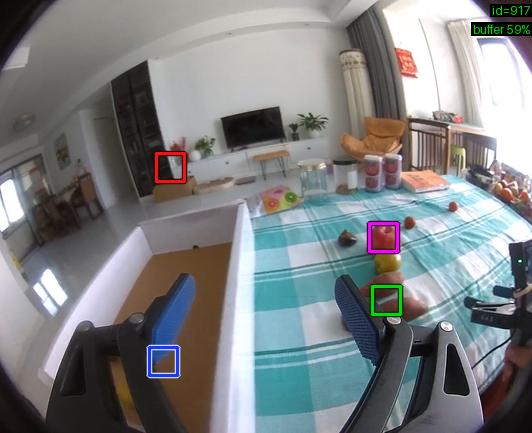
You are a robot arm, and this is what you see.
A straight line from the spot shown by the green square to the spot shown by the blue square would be 36.6 cm long.
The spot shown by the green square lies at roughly 27.3 cm from the camera.
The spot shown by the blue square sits 23.3 cm from the camera.
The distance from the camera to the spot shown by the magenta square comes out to 33.9 cm.
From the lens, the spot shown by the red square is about 286.9 cm away.
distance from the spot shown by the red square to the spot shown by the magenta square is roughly 314.3 cm
